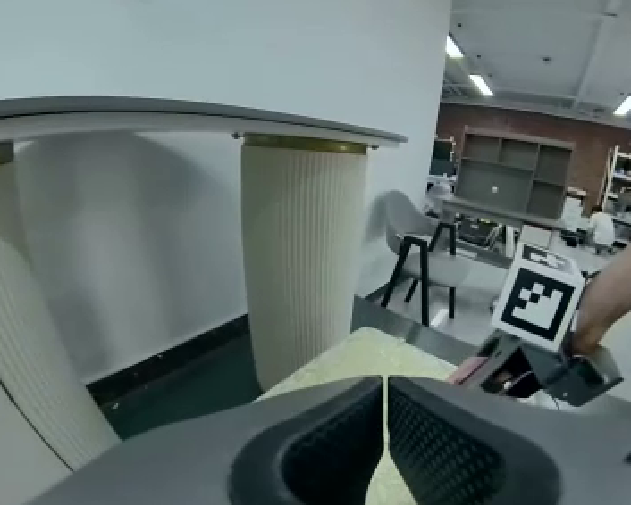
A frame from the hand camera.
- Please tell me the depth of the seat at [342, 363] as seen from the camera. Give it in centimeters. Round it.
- Around 38 cm.
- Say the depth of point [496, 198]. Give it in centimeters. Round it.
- It's 182 cm away.
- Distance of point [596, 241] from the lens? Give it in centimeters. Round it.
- It's about 260 cm away.
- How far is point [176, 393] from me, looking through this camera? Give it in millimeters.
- Around 802 mm.
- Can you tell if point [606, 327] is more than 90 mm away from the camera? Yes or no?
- Yes.
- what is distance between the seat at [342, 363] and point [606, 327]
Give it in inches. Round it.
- It comes to 13 in.
